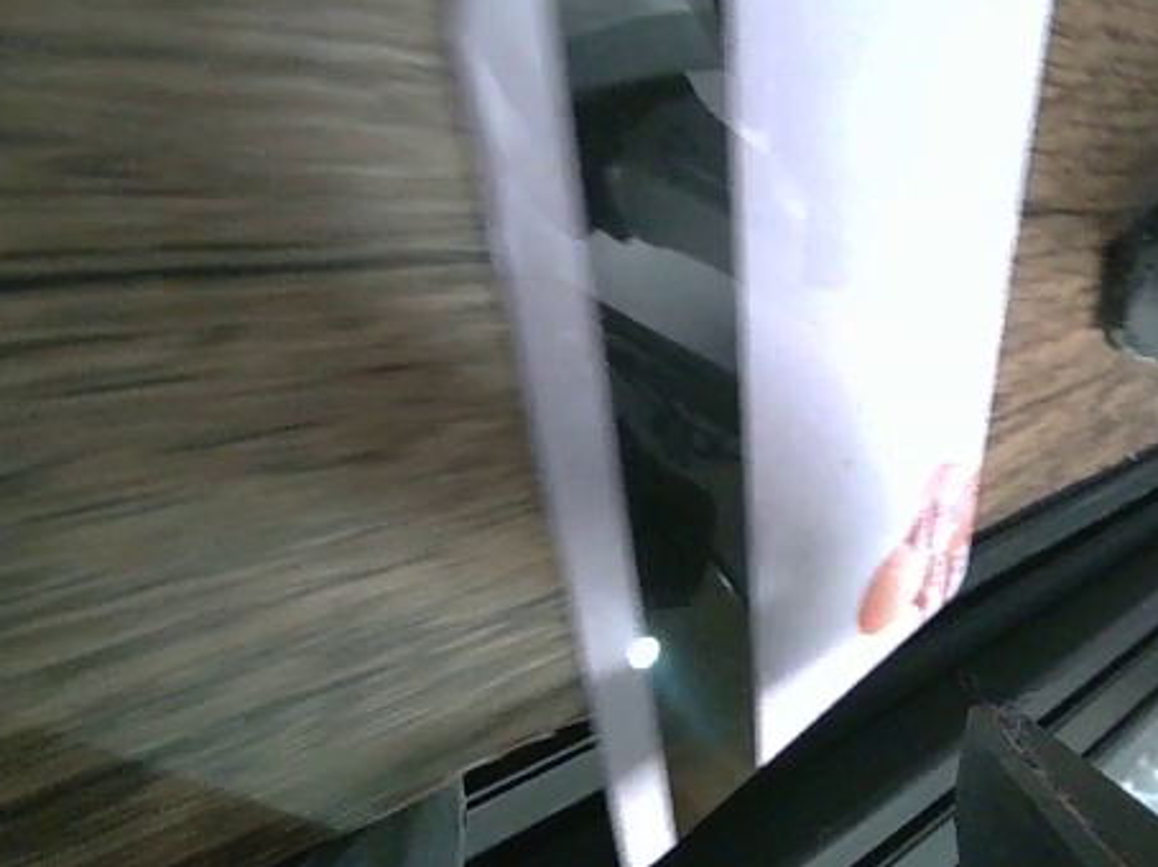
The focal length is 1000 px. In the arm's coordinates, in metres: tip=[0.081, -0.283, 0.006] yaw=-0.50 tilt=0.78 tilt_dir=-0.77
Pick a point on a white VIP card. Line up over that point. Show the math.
White VIP card: at (753, 98)
Going straight down, the gripper lands at: (693, 761)
Error right in the picture ≈ 0.007 m
Error up in the picture ≈ 0.063 m
Picture right, in the arm's axes = (cos(yaw), sin(yaw)) = (cos(-0.50), sin(-0.50)) = (0.878, -0.479)
Picture up, in the arm's axes = (-sin(yaw), cos(yaw)) = (0.479, 0.878)
Move = error right * picture right + error up * picture up = 0.007 * (0.878, -0.479) + 0.063 * (0.479, 0.878) = (0.036, 0.052) m
Target = tip + move = (0.081, -0.283) + (0.036, 0.052) = (0.117, -0.231) m
Length of the move = sqrt(0.036^2 + 0.052^2) = 0.063 m
Already lined up (within 0.02 m)? 0.063 >= 0.02, so no
